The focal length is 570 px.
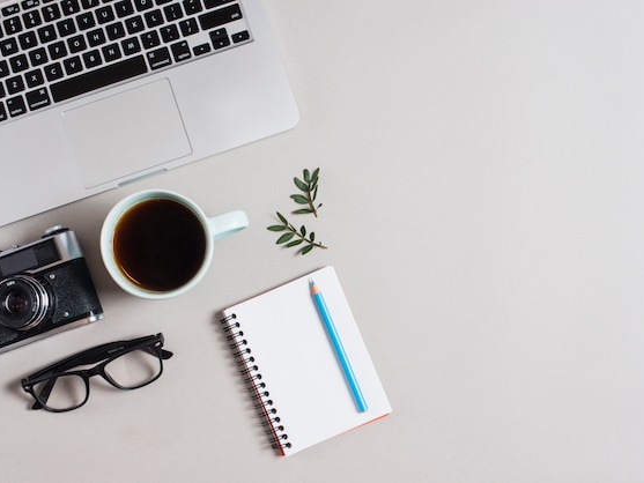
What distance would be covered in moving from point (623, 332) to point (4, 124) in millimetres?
899

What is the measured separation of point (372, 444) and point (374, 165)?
39 centimetres

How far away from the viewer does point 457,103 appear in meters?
0.80

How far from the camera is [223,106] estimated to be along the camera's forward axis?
755mm

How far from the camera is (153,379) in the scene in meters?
0.78

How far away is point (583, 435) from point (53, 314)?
2.45ft

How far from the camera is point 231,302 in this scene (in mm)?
798

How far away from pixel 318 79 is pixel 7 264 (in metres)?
0.48

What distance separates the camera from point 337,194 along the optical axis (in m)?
0.80

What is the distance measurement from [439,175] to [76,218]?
506 mm

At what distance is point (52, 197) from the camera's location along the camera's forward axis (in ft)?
2.51

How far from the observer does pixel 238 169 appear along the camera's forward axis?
2.61 feet

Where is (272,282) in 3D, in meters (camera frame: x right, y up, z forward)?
(-0.07, -0.06, 0.80)

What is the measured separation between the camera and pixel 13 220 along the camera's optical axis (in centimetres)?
77

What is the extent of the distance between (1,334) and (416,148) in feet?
2.01

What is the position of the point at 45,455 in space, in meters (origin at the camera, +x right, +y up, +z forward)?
(-0.38, -0.30, 0.80)

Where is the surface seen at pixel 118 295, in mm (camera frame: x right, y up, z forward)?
(-280, -74, 794)

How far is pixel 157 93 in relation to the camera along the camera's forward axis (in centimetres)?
76
